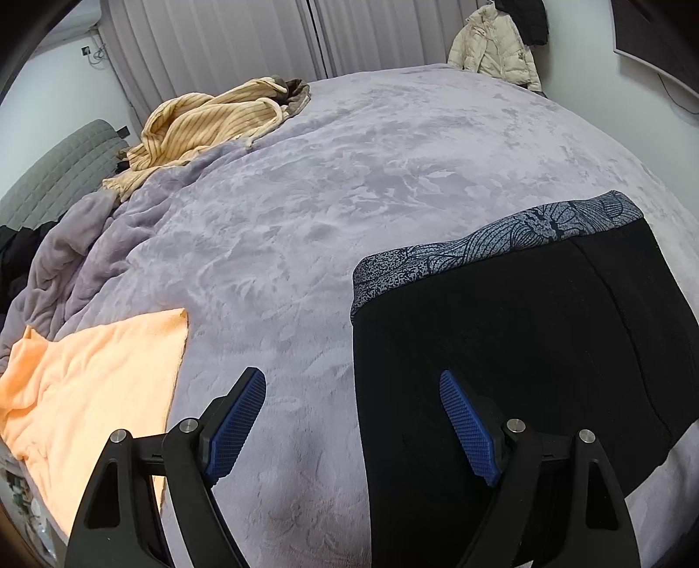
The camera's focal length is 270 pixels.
Depth comparison of the point at (434, 240) and the point at (401, 408): the farther is the point at (434, 240).
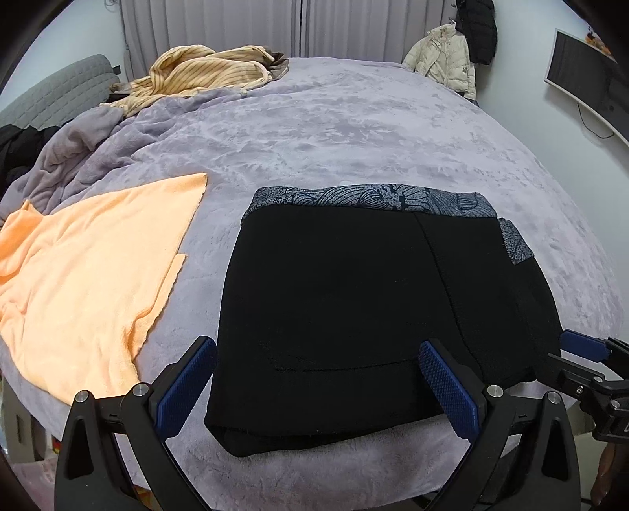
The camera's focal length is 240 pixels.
Depth comparison of the point at (195, 92) and the point at (176, 359): the farther is the point at (195, 92).
